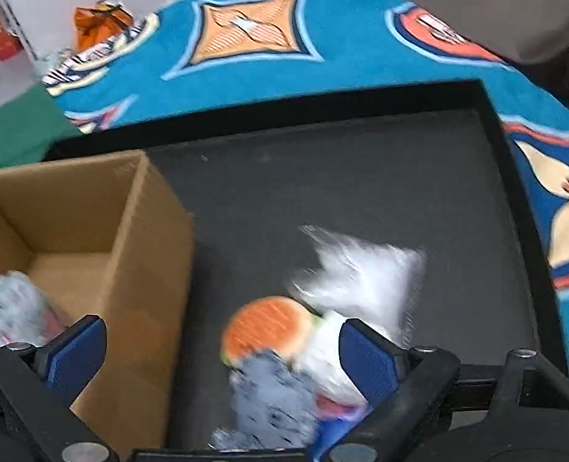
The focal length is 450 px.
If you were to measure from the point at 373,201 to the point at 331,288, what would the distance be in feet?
0.305

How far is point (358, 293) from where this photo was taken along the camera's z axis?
238 millimetres

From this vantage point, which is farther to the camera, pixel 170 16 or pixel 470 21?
pixel 170 16

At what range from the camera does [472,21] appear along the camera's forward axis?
18.92 inches

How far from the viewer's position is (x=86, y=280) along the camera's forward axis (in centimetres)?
29.9

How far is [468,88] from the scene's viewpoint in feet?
1.073

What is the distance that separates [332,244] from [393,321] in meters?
0.054

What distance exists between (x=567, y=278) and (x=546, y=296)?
0.131 ft

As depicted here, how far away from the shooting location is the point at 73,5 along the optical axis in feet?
3.920

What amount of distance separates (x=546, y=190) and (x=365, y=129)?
0.488 feet

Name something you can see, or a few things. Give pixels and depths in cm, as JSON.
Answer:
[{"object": "black tray", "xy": [330, 183], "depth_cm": 32.7}]

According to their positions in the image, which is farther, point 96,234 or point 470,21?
point 470,21

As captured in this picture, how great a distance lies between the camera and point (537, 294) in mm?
241

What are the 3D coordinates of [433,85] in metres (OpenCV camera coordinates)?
(0.118, -0.111, 0.329)

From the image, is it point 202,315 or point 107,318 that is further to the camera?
point 202,315

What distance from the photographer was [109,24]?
115.1 centimetres

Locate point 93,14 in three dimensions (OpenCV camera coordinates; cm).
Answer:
(-54.3, -63.8, 114.1)

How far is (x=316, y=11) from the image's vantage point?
1.592 feet
